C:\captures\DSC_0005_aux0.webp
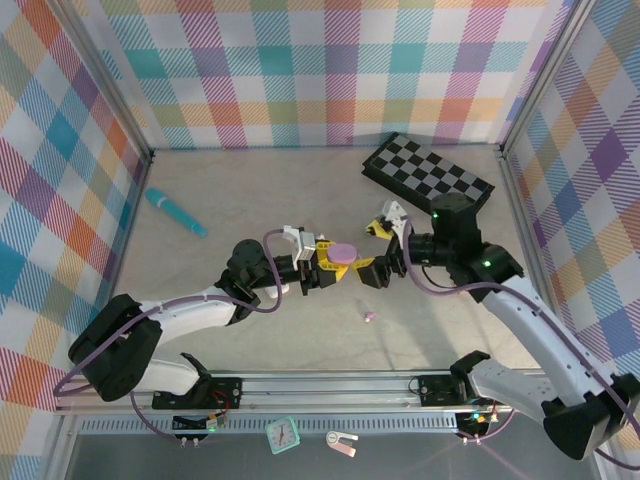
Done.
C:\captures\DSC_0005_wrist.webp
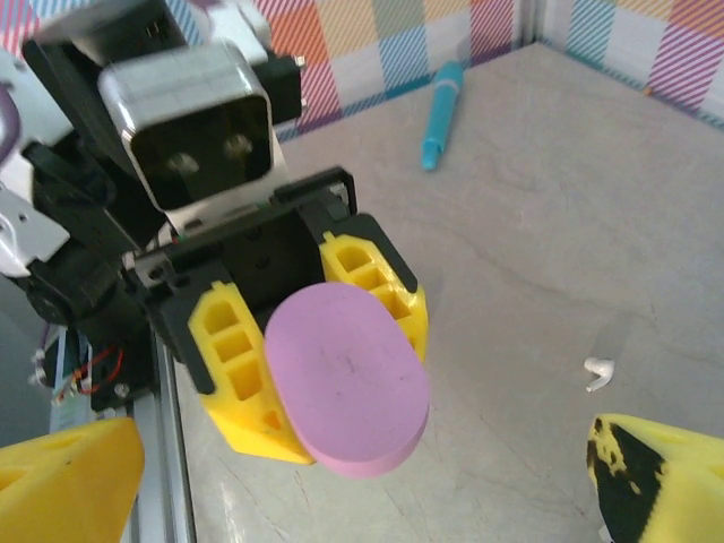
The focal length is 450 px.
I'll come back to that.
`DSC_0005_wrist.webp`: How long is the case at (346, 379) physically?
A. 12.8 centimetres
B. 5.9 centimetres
B.
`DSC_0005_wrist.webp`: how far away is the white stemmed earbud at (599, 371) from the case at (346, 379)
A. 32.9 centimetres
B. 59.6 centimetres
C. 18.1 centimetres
A.
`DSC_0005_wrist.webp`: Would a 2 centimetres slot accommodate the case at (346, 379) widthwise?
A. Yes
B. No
B.
